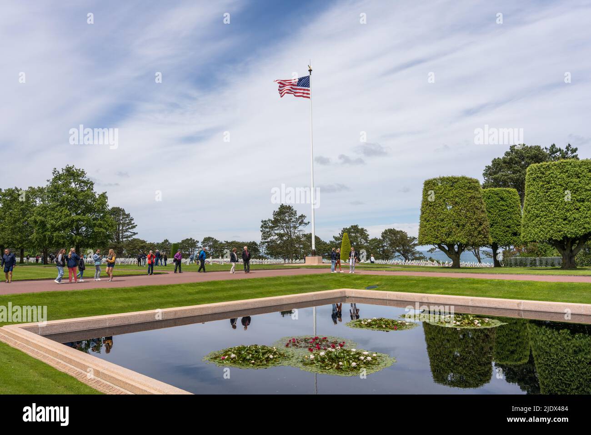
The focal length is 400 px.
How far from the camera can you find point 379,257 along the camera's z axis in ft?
222

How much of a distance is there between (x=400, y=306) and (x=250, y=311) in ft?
23.2

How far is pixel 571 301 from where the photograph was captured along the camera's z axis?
17.5 meters

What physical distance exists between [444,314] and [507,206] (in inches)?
1369

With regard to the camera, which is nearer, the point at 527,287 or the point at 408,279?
the point at 527,287

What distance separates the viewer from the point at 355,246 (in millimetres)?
68562

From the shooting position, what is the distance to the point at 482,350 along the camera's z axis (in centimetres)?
1118

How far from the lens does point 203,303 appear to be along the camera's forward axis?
18.0 metres

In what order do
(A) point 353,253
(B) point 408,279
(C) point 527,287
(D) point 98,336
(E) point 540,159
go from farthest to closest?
(E) point 540,159 > (A) point 353,253 > (B) point 408,279 > (C) point 527,287 > (D) point 98,336

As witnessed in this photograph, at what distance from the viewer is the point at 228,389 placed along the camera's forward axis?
8.25 m

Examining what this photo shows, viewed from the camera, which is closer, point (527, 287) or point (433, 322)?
point (433, 322)

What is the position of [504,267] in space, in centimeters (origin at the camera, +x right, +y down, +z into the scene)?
(2062, 496, 3947)

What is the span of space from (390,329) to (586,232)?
28.5 m

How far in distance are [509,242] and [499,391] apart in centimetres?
4218

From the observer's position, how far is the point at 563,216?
3400 cm

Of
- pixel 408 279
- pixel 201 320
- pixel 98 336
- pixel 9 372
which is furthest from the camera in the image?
pixel 408 279

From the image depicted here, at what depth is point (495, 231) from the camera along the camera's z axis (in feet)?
149

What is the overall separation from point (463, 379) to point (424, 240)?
3339cm

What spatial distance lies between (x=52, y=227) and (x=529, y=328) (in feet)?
183

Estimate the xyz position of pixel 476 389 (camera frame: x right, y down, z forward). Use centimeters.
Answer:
(373, 355, 826)

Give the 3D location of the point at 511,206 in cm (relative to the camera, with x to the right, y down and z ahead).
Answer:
(2463, -127, 4566)

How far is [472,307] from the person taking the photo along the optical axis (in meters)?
18.0

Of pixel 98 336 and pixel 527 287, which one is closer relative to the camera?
pixel 98 336
